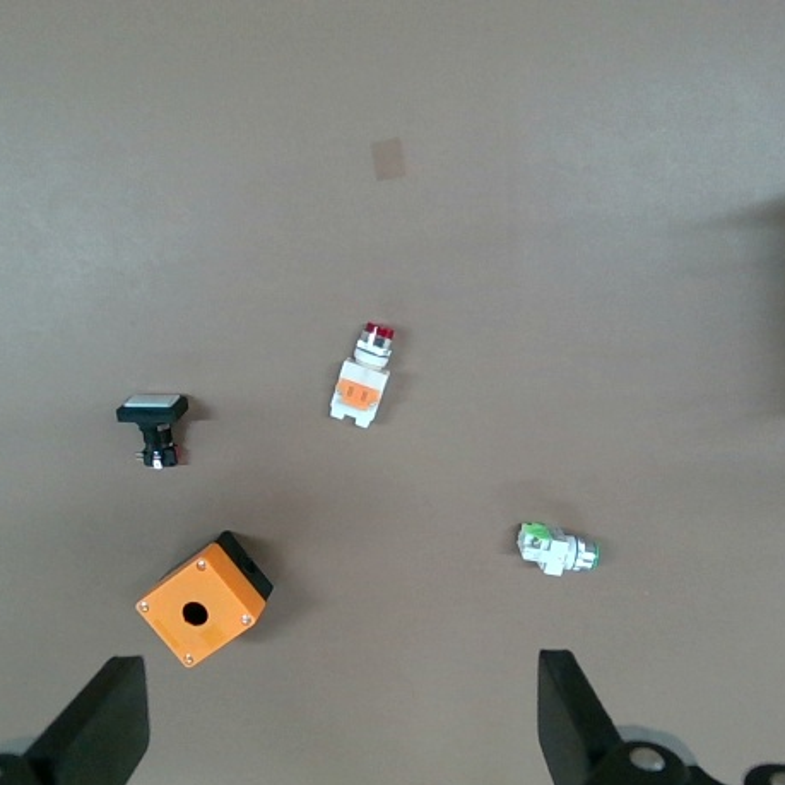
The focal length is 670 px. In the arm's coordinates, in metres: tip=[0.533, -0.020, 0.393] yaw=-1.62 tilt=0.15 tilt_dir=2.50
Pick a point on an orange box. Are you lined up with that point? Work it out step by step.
Orange box: at (209, 599)
Going straight down, the gripper lands at: (415, 391)
Error right in the image ≈ -0.166 m
Error up in the image ≈ -0.159 m
Image right, in the arm's axes = (cos(yaw), sin(yaw)) = (cos(-1.62), sin(-1.62)) = (-0.049, -0.999)
Image up, in the arm's axes = (-sin(yaw), cos(yaw)) = (0.999, -0.049)
Move = error right · image right + error up · image up = -0.166 · (-0.049, -0.999) + (-0.159) · (0.999, -0.049) = (-0.151, 0.174) m
Goal = tip + move = (0.533, -0.020) + (-0.151, 0.174) = (0.382, 0.154) m
Distance to move = √((-0.151)² + 0.174²) = 0.230 m
Lined up (within 0.02 m)? 0.230 ≥ 0.02, so no
